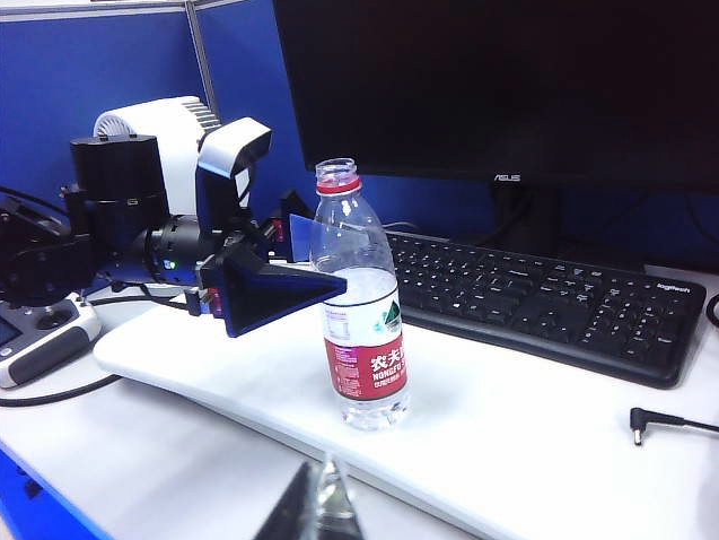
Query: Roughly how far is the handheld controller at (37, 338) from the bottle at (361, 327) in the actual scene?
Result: About 51.7 centimetres
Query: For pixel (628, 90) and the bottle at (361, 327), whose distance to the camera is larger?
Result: Pixel (628, 90)
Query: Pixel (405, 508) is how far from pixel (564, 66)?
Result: About 41.8 centimetres
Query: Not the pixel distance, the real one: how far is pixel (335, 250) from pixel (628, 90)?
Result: About 31.8 centimetres
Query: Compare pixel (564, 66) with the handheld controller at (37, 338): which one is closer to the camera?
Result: Pixel (564, 66)
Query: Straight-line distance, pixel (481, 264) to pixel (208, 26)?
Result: About 71.3 centimetres
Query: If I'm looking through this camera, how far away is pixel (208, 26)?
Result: About 96.8 centimetres
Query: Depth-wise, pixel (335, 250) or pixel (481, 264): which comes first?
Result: Pixel (335, 250)
